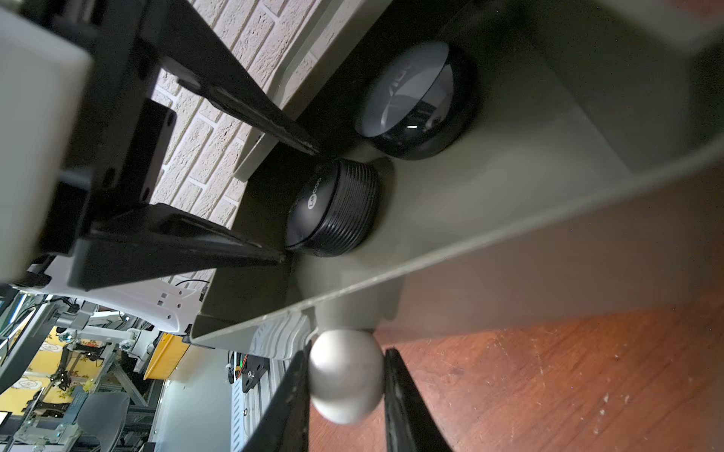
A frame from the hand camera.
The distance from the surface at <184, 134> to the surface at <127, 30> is 62.4 centimetres.
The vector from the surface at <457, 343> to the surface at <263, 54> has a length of 65.0 centimetres.
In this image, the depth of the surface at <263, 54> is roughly 58.0 centimetres.
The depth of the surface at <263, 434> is 6.1 centimetres.
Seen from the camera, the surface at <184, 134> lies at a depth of 59.3 centimetres.
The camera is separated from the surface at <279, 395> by 7.2 centimetres.
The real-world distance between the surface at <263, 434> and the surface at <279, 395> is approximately 1.2 centimetres.
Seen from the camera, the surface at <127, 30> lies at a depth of 7.5 centimetres.
